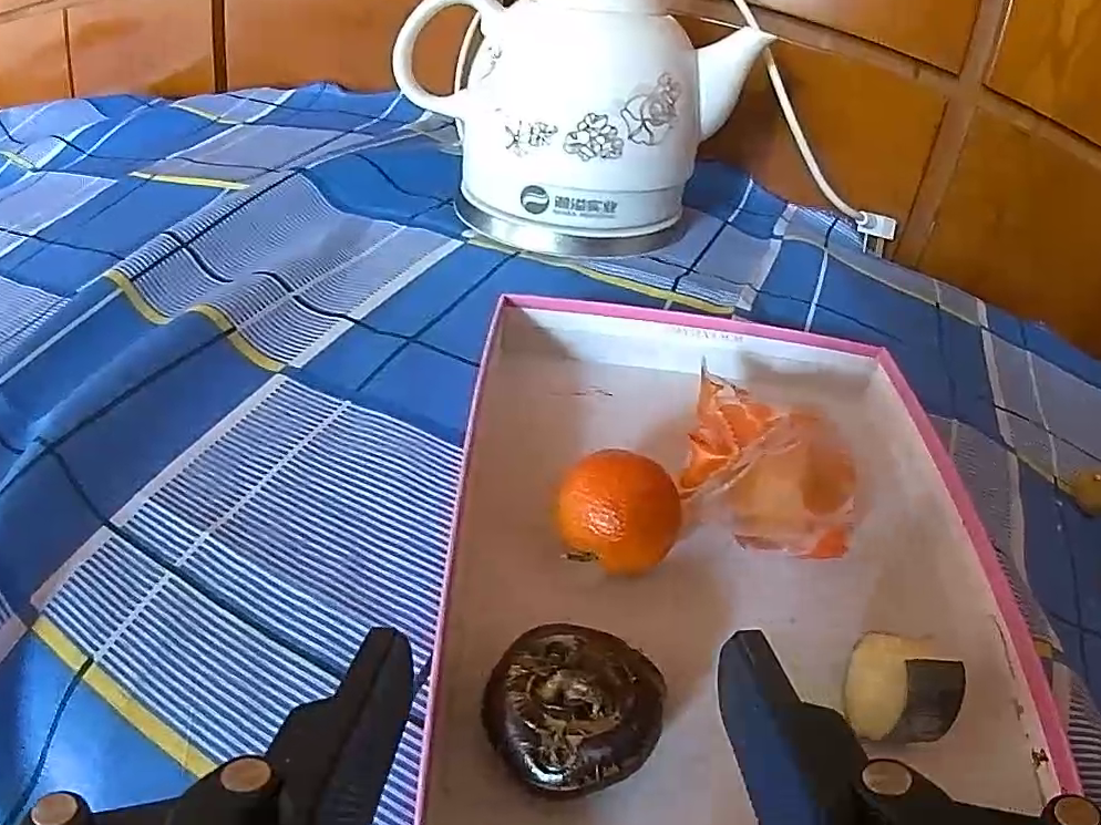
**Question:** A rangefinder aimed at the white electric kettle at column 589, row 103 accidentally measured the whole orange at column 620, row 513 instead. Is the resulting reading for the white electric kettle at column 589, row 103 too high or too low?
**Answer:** too low

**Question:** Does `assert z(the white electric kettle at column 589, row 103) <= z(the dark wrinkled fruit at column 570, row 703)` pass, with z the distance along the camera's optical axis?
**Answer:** no

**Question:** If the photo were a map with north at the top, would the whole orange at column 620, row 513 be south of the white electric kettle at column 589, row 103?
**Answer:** yes

